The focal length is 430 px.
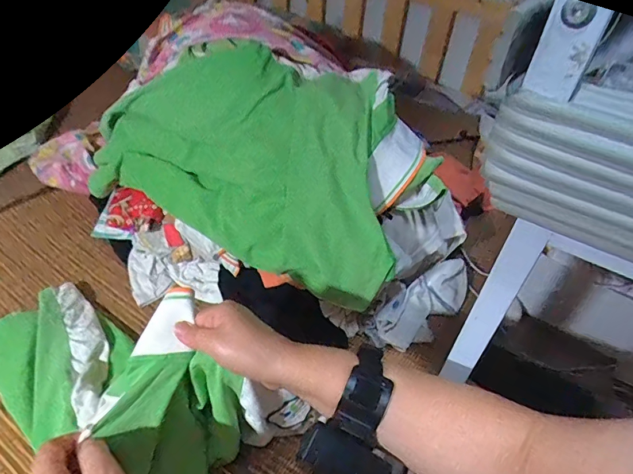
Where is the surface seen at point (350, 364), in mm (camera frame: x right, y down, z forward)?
(28, 106, 353)

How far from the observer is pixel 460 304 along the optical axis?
0.630 m

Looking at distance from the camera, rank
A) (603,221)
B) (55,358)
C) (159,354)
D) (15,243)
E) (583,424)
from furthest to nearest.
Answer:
(15,243) → (55,358) → (159,354) → (583,424) → (603,221)

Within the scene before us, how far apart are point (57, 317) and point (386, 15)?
95.5 cm

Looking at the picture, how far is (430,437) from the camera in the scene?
12.87 inches

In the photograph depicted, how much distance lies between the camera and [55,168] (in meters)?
0.770

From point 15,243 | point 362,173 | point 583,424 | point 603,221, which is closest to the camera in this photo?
point 603,221

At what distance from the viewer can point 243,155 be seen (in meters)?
0.542

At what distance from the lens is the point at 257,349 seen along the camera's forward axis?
0.354 meters

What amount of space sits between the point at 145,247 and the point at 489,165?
563mm

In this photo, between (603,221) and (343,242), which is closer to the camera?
(603,221)

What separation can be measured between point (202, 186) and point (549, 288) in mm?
511

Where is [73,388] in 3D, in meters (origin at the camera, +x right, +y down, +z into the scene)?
(-0.289, 0.180, 0.507)

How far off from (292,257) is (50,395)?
1.103 ft

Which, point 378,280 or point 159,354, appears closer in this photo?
point 159,354

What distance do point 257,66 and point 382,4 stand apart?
616mm

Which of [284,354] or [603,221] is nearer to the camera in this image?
[603,221]

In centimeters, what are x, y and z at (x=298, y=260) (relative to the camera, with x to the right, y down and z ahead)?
(-2.3, 3.0, 54.6)

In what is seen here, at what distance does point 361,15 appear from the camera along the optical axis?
1.085 meters

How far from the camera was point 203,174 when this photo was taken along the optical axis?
593mm

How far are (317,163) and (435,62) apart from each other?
67.7 cm

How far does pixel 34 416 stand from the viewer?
501 millimetres

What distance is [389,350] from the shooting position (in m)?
0.583
